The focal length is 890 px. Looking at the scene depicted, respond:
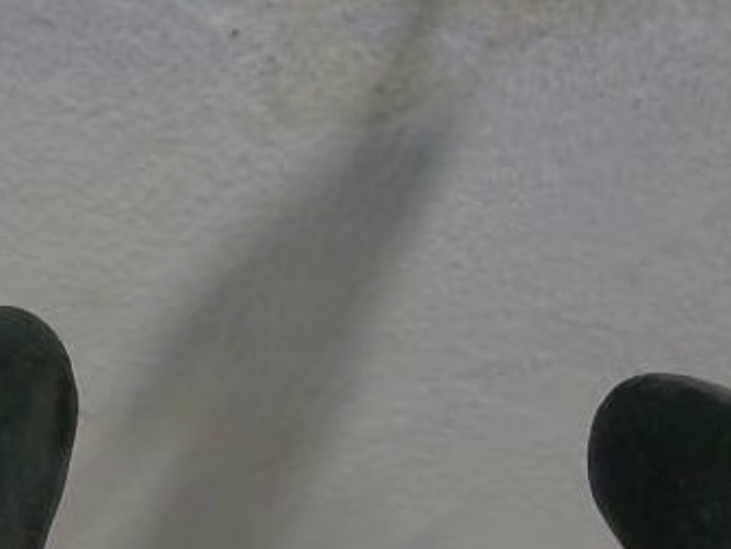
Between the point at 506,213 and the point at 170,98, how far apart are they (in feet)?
0.27

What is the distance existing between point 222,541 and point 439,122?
5.87 inches

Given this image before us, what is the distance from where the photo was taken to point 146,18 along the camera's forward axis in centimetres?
16.0

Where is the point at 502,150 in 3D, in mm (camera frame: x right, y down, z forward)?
(29, -26, 196)

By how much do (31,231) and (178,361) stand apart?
51 millimetres

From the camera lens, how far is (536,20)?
0.18 m

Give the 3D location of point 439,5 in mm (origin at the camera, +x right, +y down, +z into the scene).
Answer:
(14, -50, 172)

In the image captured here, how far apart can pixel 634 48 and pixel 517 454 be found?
0.13 meters

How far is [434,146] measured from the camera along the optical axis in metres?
0.19

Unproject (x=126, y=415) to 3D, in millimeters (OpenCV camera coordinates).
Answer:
(-62, 36, 222)

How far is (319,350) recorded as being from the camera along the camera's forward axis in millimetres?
222

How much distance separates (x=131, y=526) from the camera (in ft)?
0.82

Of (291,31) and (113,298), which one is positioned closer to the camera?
(291,31)

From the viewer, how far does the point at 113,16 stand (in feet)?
0.52

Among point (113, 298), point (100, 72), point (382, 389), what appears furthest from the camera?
point (382, 389)

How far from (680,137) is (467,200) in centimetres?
4.8

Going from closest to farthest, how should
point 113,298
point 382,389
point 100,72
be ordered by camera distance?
1. point 100,72
2. point 113,298
3. point 382,389

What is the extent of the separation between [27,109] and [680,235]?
152 mm

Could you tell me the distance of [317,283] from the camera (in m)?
0.21

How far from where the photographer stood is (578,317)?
233mm

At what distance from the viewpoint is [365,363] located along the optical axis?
0.749 ft

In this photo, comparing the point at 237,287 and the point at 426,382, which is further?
the point at 426,382

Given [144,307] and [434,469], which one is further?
[434,469]
